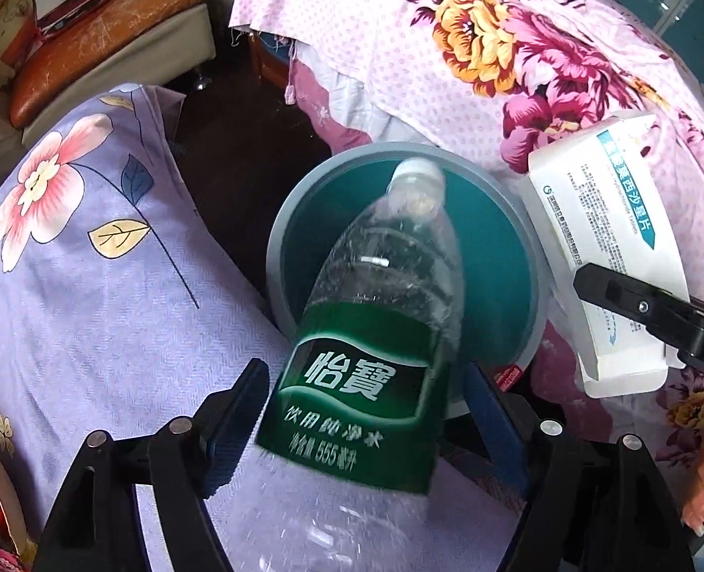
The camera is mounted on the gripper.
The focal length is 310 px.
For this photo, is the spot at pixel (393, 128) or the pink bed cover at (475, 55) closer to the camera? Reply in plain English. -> The pink bed cover at (475, 55), it seems.
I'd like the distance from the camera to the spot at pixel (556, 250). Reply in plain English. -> Somewhere near 141 mm.
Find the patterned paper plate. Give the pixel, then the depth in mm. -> I don't see the patterned paper plate anywhere in the frame.
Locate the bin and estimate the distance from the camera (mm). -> (291, 239), 240 mm
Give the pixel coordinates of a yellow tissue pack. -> I can't see the yellow tissue pack here.
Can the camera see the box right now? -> Yep
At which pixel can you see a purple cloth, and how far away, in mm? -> (97, 300), 147 mm
